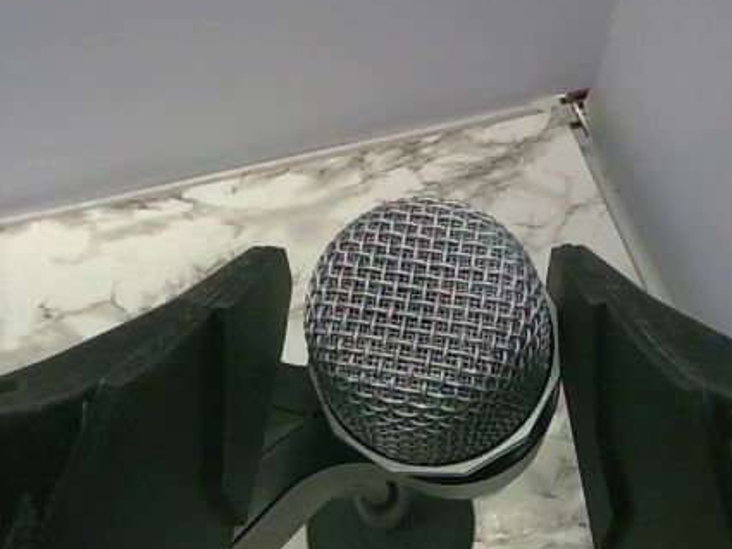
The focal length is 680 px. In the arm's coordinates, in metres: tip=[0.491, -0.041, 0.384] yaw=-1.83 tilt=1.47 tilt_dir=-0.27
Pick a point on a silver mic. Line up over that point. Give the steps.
Silver mic: pixel (431, 333)
Going straight down, the gripper lands at: (420, 509)
Offset right in the picture ≈ 0.003 m
Offset up in the picture ≈ -0.026 m (measured parallel to the ground, though from here the point appears above the landing spot)
Picture right, in the arm's axes = (cos(yaw), sin(yaw)) = (cos(-1.83), sin(-1.83)) = (-0.256, -0.967)
Picture up, in the arm's axes = (-sin(yaw), cos(yaw)) = (0.967, -0.256)
Move = offset right × picture right + offset up × picture up = 0.003 × (-0.256, -0.967) + (-0.026) × (0.967, -0.256) = (-0.026, 0.004) m
Target = tip + move = (0.491, -0.041) + (-0.026, 0.004) = (0.465, -0.037) m
Distance to move = √((-0.026)² + 0.004²) = 0.026 m
Already lined up (within 0.02 m)? 0.026 ≥ 0.02, so no
